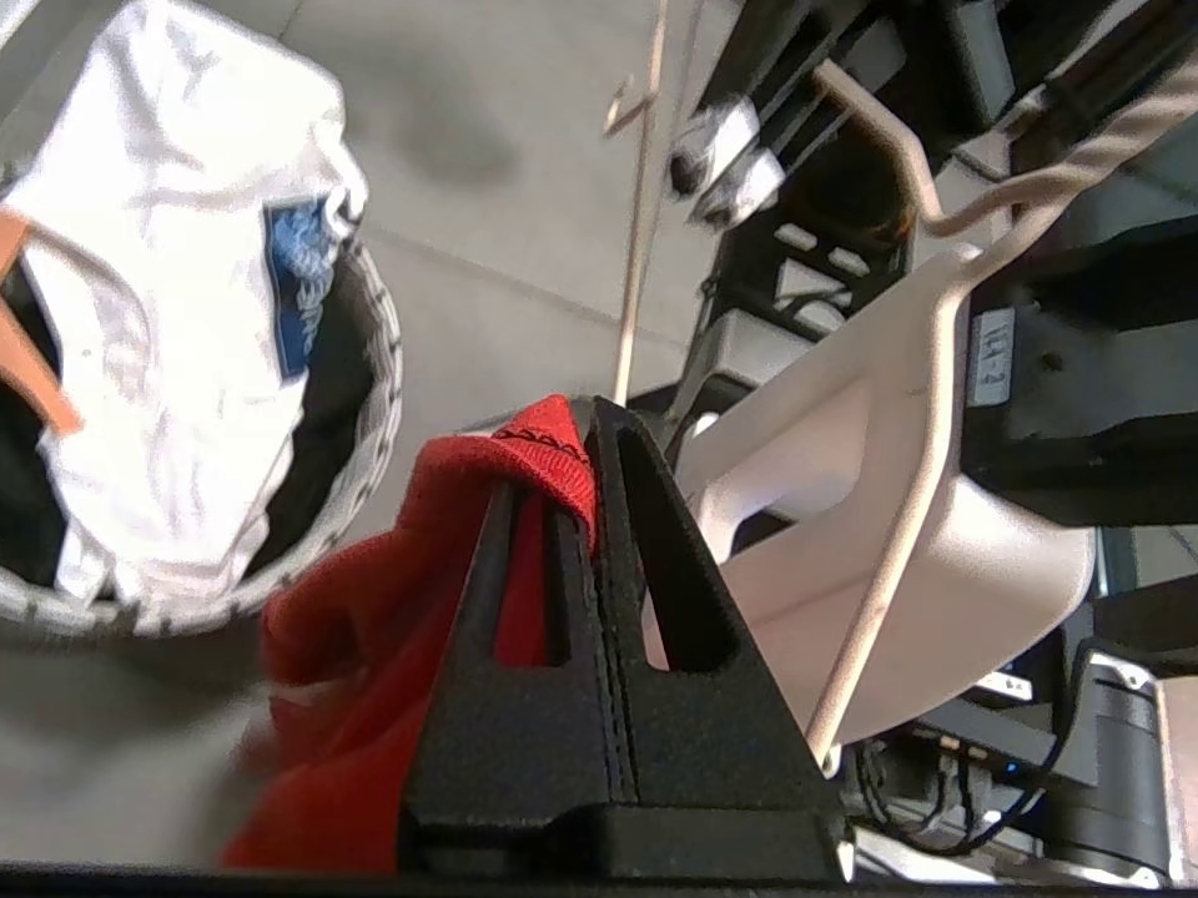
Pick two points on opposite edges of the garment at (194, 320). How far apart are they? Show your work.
Physical span ≈ 21.1 cm
Endpoints: (31, 275), (309, 353)
Apparent span = sqrt((309 - 31)^2 + (353 - 275)^2) = 289 px
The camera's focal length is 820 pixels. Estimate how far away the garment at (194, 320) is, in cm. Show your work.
Distance = focal length * physical span / apparent span = 820 * 21.1 / 289 = 59.9 cm
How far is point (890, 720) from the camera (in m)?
0.393
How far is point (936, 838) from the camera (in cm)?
47.2
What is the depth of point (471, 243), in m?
1.147
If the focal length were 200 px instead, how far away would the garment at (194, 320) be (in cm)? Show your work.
Distance = focal length * physical span / apparent span = 200 * 21.1 / 289 = 14.6 cm
